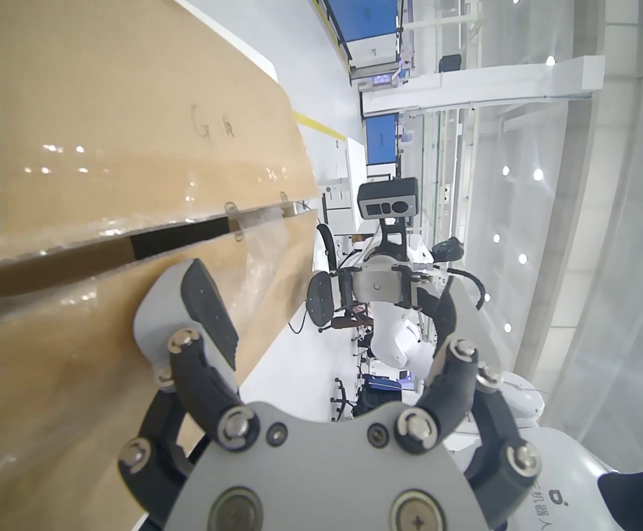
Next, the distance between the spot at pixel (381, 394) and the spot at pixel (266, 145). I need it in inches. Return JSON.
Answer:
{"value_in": 166.0}
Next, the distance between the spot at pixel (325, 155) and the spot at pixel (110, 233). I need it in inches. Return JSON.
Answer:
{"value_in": 134.8}
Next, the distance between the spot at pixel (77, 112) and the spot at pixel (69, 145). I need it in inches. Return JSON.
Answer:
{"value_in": 0.5}
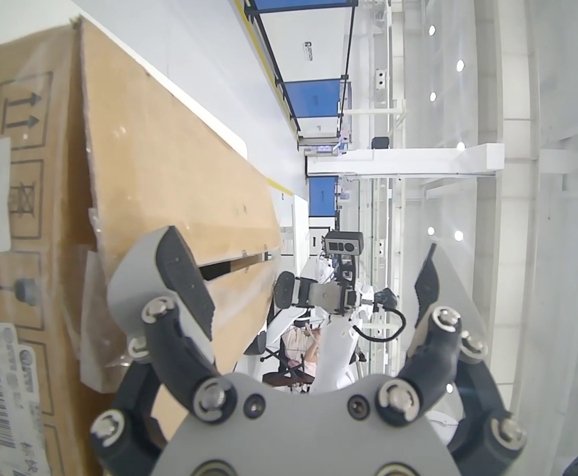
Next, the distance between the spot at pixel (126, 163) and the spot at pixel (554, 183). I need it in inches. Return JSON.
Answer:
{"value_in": 238.7}
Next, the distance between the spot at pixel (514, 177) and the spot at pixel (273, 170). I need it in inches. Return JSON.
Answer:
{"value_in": 177.0}
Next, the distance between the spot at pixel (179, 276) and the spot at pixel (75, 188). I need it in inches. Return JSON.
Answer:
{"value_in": 2.3}
